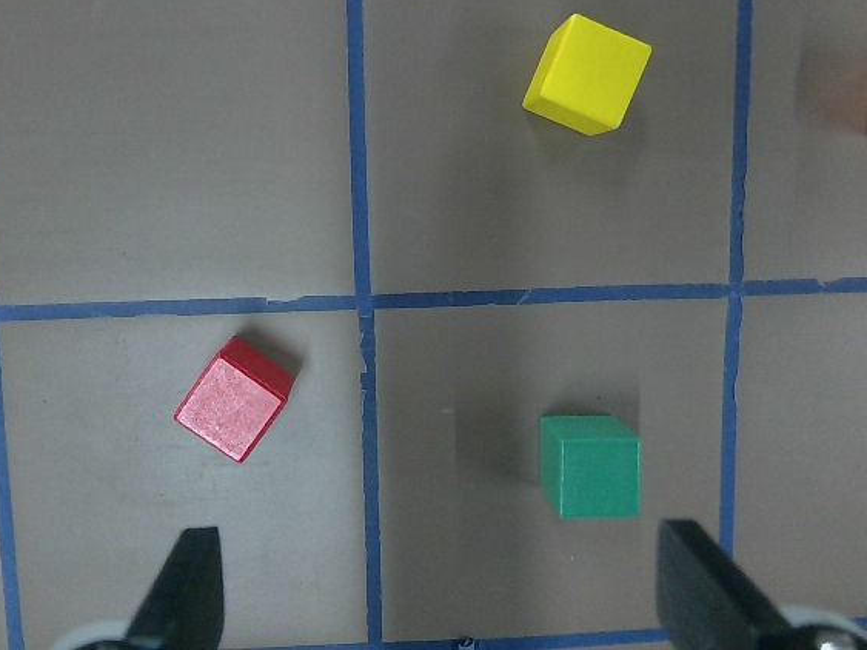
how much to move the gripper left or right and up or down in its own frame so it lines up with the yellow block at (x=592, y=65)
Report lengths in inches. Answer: right by 4.1 in; up by 5.9 in
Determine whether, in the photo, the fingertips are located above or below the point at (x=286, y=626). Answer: above
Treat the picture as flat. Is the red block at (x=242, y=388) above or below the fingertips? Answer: above
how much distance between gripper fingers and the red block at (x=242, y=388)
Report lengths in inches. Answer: 10.5 in
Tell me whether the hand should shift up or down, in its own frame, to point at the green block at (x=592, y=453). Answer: down
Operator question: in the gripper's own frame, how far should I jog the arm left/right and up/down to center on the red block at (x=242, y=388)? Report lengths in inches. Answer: left by 3.6 in; down by 1.2 in
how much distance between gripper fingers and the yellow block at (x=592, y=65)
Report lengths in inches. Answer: 12.5 in
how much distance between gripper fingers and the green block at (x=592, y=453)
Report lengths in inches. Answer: 11.3 in
